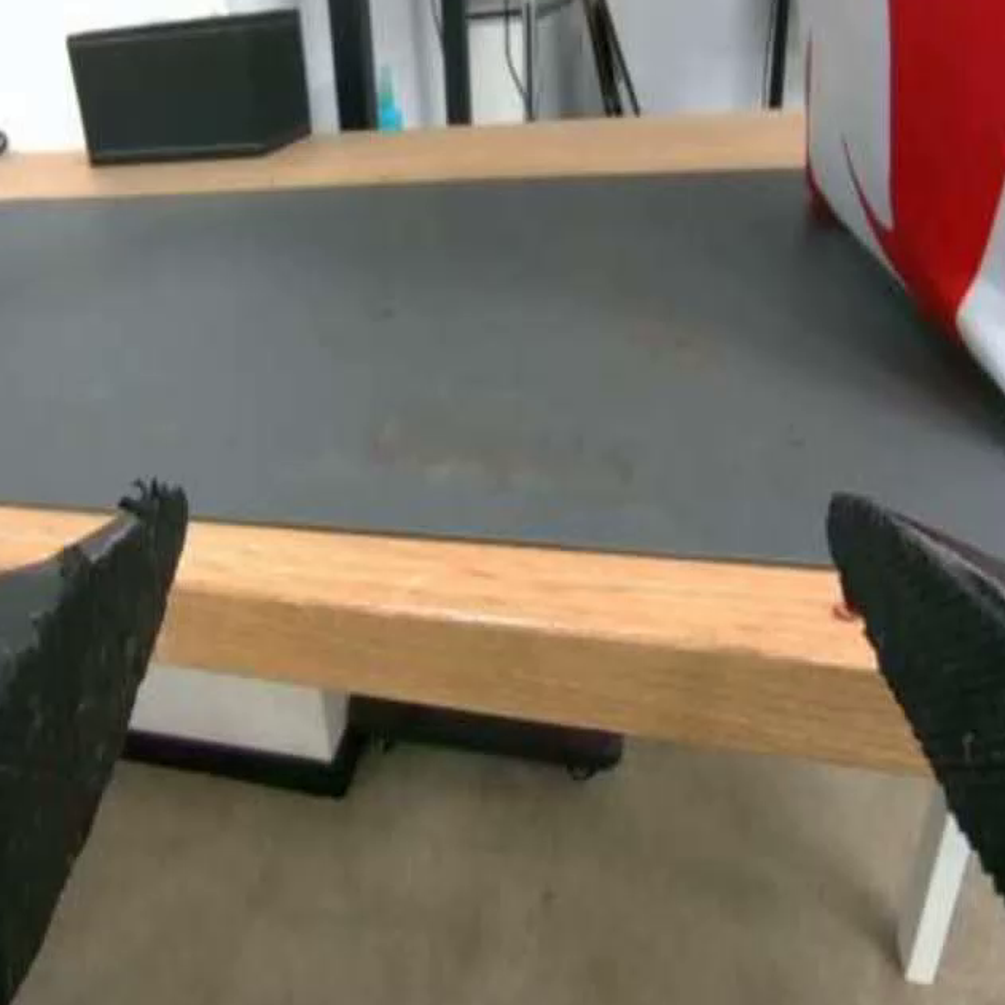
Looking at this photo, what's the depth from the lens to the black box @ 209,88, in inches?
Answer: 29.1
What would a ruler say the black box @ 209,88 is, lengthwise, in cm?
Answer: 22.5
